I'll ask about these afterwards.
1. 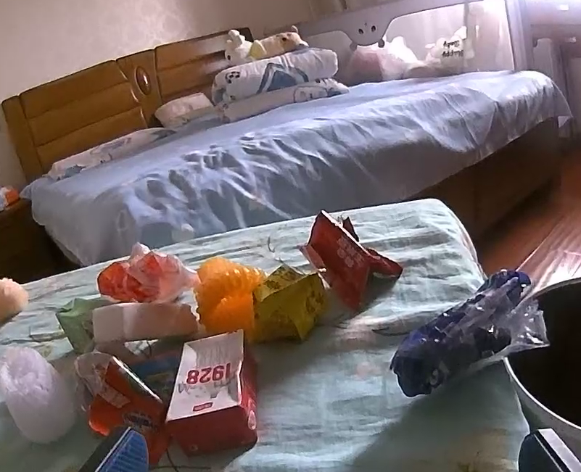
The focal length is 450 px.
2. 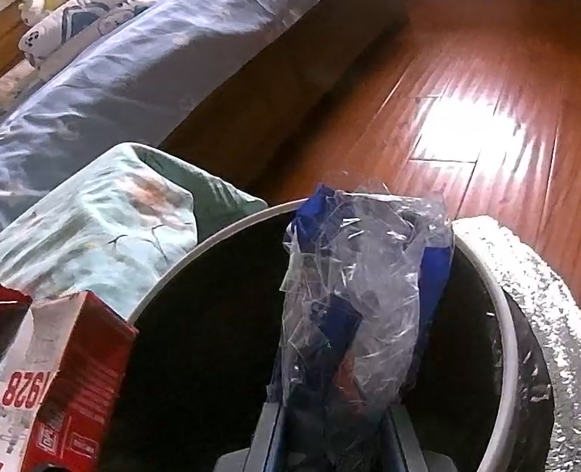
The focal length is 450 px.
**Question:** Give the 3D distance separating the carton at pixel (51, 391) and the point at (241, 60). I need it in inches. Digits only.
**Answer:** 37.8

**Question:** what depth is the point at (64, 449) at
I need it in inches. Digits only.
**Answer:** 5.1

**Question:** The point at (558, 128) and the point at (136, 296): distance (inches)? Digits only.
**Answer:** 38.3

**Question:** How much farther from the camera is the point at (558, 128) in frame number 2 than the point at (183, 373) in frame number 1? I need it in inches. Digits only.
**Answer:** 23.6

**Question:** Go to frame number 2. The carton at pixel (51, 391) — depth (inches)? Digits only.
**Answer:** 5.1

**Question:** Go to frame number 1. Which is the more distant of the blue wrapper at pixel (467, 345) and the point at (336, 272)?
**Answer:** point at (336, 272)

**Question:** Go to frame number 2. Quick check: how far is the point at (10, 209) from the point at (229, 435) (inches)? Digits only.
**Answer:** 22.9

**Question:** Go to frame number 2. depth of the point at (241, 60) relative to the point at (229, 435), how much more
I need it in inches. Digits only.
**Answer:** 28.6

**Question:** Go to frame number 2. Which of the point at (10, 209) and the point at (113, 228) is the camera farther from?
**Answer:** point at (10, 209)

